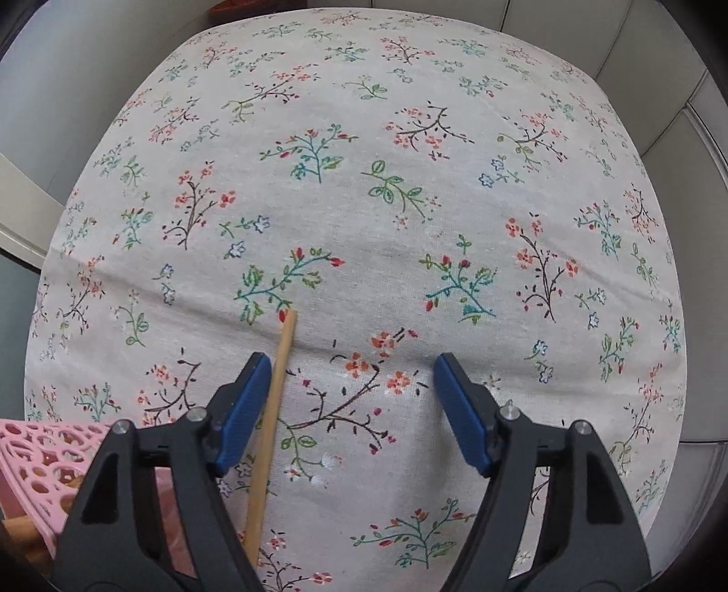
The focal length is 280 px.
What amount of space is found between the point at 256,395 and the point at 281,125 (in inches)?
6.18

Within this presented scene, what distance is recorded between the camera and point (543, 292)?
0.396 feet

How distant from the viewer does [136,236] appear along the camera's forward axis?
5.45 inches

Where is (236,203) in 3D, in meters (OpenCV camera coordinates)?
(-0.063, -0.046, 0.140)

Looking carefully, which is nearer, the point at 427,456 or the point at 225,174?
the point at 427,456

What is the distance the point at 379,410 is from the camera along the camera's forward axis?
0.363 feet

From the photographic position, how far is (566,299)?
0.389 feet

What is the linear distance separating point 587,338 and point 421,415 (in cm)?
10.3

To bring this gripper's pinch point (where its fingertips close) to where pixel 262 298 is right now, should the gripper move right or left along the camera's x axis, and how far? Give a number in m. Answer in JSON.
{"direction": "left", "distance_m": 0.041}

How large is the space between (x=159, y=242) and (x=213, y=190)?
0.045 m

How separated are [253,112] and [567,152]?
234 mm

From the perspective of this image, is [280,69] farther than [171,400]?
Yes

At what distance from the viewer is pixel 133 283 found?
13.1 cm

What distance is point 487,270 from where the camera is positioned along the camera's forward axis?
0.411ft

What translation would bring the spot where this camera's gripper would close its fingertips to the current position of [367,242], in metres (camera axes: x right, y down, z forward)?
(0.008, -0.056, 0.001)

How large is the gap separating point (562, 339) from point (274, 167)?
7.22 inches

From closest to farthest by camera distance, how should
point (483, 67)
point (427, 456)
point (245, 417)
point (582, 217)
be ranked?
1. point (245, 417)
2. point (427, 456)
3. point (582, 217)
4. point (483, 67)

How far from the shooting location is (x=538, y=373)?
11.0 centimetres

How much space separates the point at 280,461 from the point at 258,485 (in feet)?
0.058

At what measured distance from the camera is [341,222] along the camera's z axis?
134 mm

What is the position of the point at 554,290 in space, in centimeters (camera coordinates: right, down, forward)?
(10.8, 0.2, 12.1)

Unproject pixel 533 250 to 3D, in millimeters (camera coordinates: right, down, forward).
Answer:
(97, -20, 127)

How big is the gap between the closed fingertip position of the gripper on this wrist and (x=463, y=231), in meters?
0.085

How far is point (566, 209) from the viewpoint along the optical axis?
13.3cm

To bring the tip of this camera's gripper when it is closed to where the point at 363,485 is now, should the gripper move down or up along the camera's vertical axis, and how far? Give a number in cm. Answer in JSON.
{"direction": "down", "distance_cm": 5.2}

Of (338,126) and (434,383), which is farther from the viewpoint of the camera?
(338,126)

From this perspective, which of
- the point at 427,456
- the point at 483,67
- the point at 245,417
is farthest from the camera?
the point at 483,67
